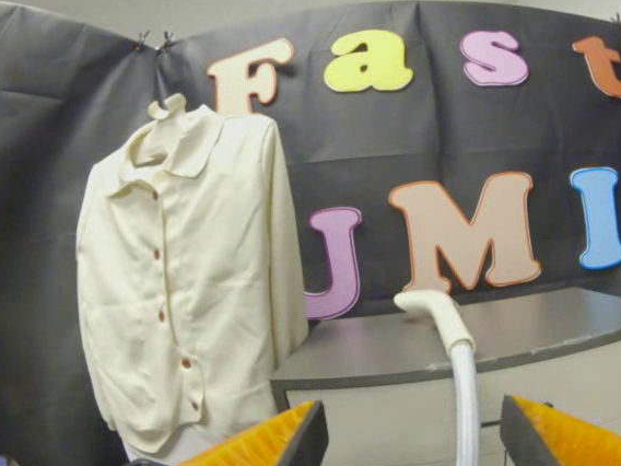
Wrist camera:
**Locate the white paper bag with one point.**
There isn't a white paper bag in this view.

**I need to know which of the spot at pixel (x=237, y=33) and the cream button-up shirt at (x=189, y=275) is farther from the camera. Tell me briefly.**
The spot at pixel (x=237, y=33) is the more distant one.

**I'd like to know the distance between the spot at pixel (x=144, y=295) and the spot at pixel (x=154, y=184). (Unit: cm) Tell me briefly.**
approx 18.6 cm

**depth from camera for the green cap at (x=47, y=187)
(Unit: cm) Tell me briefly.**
This photo doesn't show any green cap.

